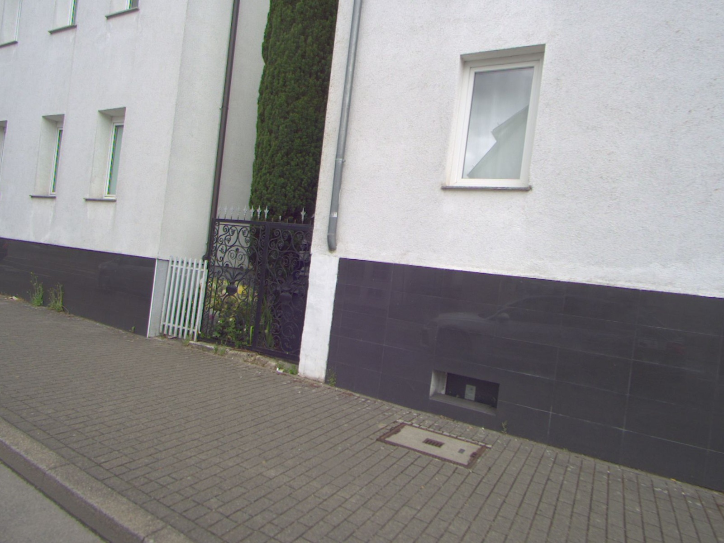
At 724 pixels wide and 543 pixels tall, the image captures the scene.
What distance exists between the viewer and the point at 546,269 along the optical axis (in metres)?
4.27

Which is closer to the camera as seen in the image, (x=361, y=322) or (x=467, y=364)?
(x=467, y=364)

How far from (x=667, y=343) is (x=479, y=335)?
159 cm

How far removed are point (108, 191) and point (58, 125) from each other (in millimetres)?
2205

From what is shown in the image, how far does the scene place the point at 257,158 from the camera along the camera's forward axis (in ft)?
22.5

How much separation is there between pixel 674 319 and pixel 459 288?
187 cm

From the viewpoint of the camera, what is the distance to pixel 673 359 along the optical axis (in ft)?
12.1

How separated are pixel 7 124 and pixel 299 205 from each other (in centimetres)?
742

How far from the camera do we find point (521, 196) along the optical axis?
4405 millimetres

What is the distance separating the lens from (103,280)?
7.46 m

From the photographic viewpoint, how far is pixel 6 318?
703 cm

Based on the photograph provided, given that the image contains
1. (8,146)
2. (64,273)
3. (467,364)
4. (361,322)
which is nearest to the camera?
(467,364)

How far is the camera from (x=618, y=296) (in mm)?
3917

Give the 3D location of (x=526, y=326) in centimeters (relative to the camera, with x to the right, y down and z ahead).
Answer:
(160, 51, 427)

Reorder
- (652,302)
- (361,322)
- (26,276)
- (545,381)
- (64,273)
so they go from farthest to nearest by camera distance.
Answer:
(26,276)
(64,273)
(361,322)
(545,381)
(652,302)

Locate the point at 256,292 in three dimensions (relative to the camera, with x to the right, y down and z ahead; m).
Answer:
(-1.73, 0.34, 7.36)

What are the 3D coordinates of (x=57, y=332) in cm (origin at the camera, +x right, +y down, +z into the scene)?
(-440, 85, 654)

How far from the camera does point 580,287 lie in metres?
4.08

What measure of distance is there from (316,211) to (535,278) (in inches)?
138

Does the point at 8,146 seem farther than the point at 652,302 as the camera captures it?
Yes

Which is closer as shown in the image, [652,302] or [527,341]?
[652,302]

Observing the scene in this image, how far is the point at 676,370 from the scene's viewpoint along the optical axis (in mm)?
3679

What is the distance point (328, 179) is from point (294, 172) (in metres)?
0.99
